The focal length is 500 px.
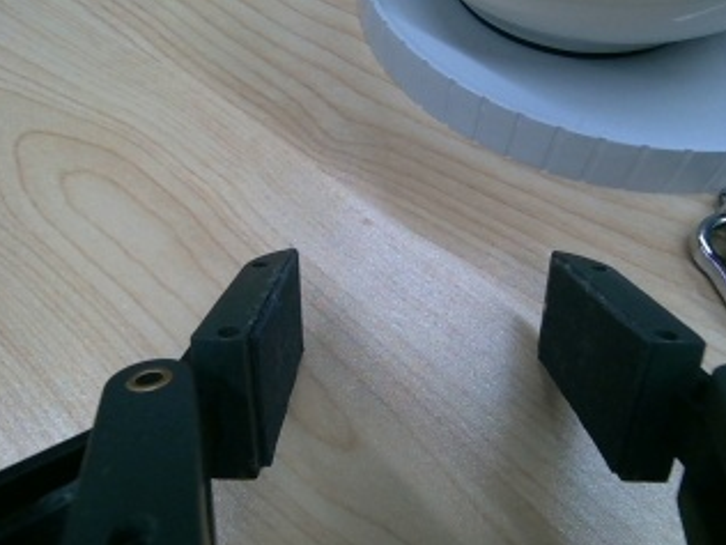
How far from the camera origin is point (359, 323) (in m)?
0.110

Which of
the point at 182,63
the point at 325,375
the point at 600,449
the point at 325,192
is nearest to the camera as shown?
the point at 600,449

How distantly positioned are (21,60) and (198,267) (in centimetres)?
10.0

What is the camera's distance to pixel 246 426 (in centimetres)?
6.9

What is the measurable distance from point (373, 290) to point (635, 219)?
0.224 feet

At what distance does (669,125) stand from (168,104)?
0.441ft

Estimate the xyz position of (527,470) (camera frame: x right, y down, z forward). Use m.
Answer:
(0.032, 0.038, 0.094)

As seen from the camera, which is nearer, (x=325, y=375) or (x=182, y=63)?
(x=325, y=375)

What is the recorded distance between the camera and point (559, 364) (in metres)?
0.091

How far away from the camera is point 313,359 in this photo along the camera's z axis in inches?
4.19

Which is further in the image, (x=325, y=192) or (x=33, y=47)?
(x=33, y=47)

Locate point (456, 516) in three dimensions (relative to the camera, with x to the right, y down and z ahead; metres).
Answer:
(0.017, 0.045, 0.091)

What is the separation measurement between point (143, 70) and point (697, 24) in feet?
0.484

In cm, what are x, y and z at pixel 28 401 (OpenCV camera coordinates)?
(-6.8, 2.6, 10.4)

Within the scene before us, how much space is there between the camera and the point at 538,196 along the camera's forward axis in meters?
0.126

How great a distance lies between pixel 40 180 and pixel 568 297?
0.434ft

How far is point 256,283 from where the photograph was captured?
0.081 metres

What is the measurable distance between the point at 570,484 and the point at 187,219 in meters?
0.104

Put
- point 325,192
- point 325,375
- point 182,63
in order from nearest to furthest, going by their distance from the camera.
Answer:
point 325,375 → point 325,192 → point 182,63

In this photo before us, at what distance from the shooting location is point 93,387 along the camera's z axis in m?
0.105

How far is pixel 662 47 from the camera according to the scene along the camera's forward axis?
0.442ft

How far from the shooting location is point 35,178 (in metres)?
0.134

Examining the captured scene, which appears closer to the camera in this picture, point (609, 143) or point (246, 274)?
point (246, 274)
